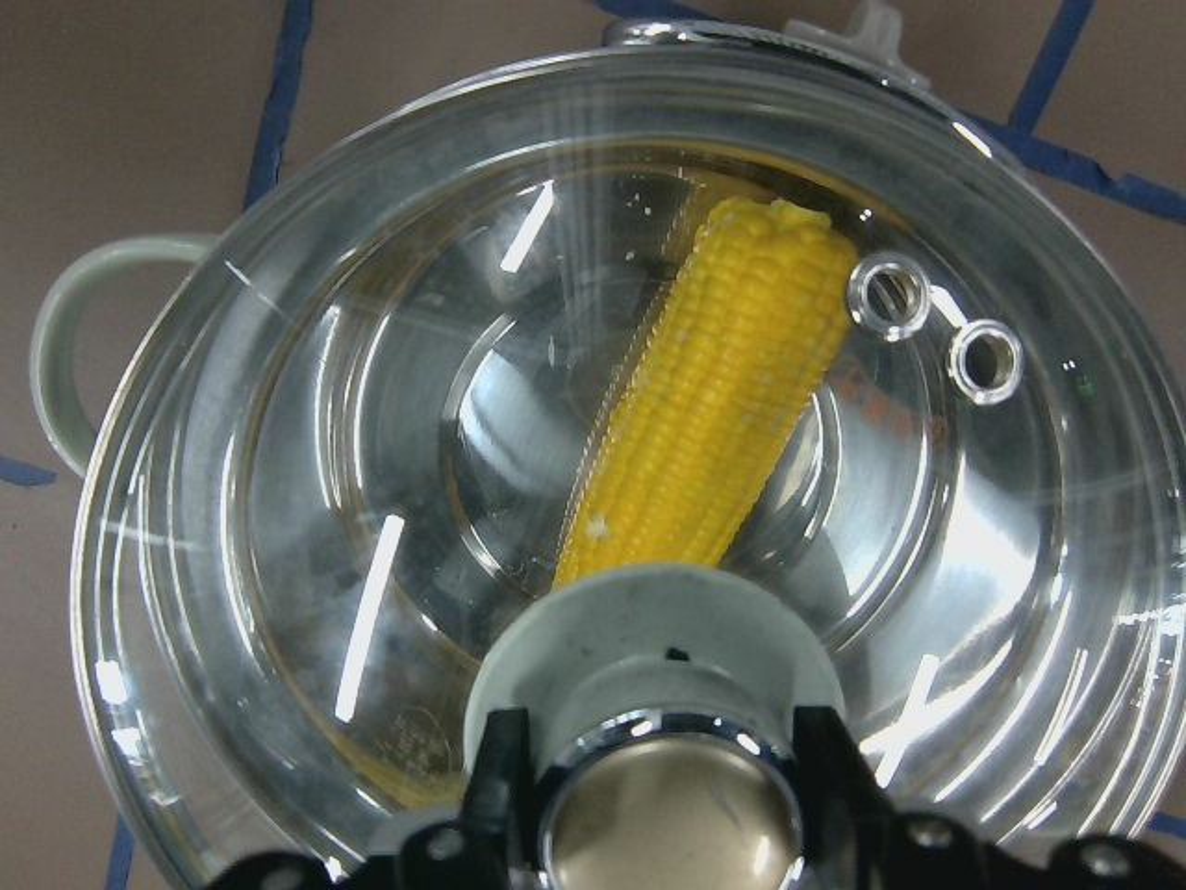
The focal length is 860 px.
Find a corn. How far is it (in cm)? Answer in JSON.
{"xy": [751, 325], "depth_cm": 22.1}
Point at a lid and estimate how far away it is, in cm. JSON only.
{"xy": [336, 468], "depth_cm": 24.9}
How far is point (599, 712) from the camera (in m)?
0.131
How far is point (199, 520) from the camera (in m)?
0.196
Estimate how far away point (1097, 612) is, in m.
0.206
